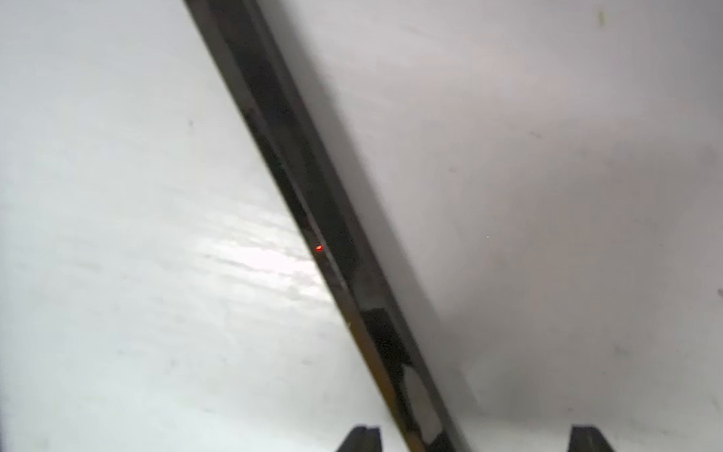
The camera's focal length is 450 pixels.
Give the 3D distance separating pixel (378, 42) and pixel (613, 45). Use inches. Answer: 1.8 in
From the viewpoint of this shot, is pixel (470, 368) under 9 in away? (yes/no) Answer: Yes
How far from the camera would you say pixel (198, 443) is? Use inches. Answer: 4.9 in
